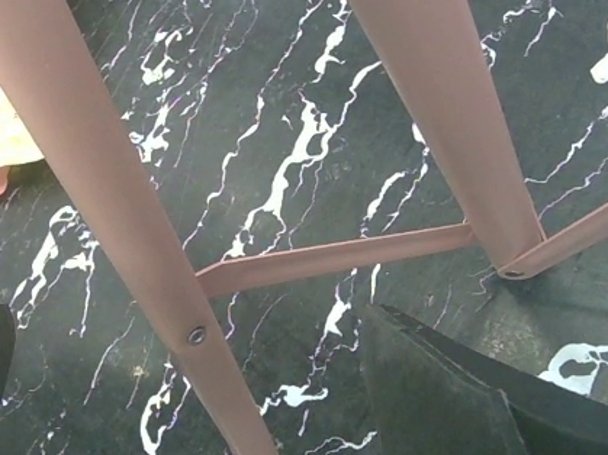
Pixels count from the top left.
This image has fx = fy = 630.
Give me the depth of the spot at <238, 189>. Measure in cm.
33.4 cm
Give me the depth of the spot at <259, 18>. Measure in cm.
37.4 cm
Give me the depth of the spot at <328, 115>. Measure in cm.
32.7 cm
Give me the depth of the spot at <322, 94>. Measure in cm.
33.4 cm
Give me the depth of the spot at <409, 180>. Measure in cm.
29.7 cm
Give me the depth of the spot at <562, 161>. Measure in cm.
27.3 cm
